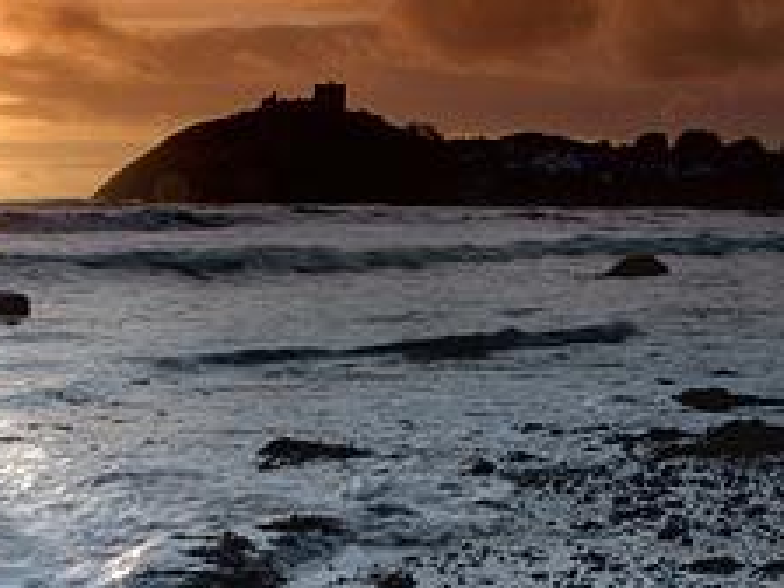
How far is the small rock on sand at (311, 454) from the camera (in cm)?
577.0
